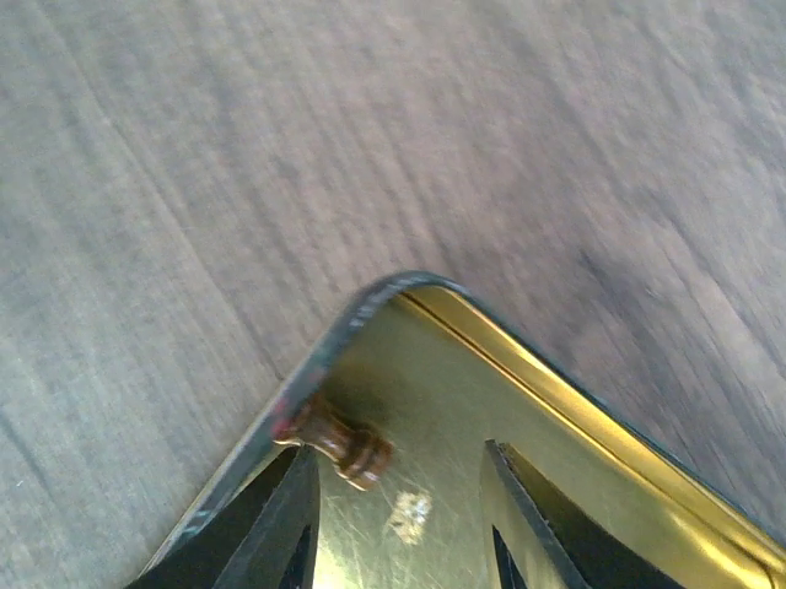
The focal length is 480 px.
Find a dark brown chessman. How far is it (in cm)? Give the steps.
Position in the image: (359, 453)
Edge pixels: (295, 417), (384, 470)
Size in pixels = √((384 - 295)² + (470 - 417)²) = 104 px
Physical size ≈ 2.9 cm
Distance = focal length · physical size / size in pixels = 480 · 2.9 / 104 = 13.4 cm
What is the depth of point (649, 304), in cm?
15.4
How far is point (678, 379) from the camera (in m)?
0.15
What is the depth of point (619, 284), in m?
0.15
